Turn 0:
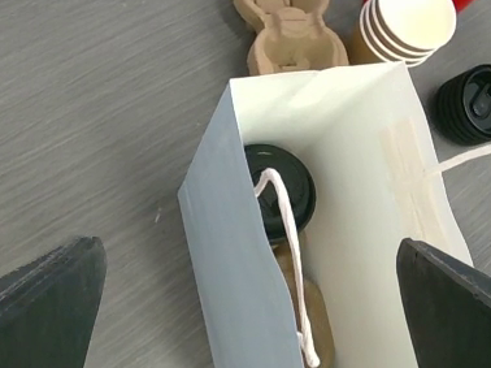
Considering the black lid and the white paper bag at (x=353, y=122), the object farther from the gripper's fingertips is the black lid.
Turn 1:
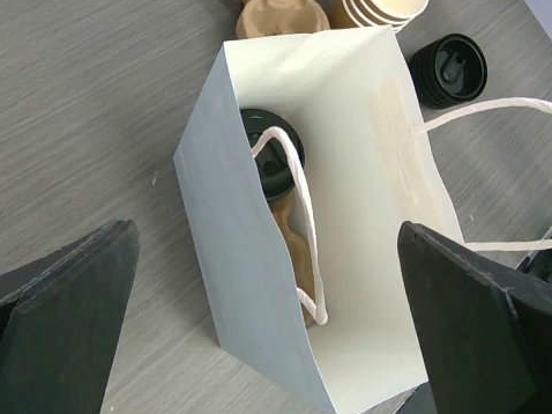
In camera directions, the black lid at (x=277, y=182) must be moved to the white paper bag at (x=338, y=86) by 4.7 cm to the right, 7.4 cm up and 3.3 cm back.
